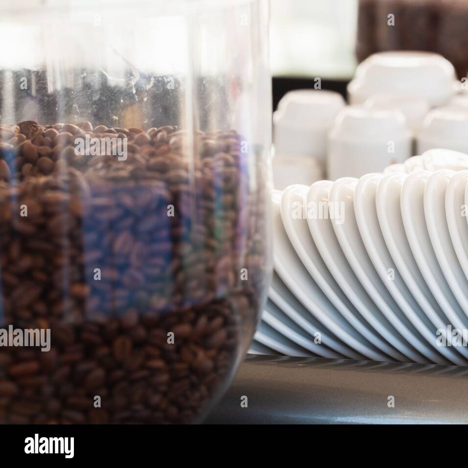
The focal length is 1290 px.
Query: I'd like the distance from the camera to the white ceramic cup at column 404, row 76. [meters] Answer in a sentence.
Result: Seen from the camera, the white ceramic cup at column 404, row 76 lies at a depth of 1.27 m.
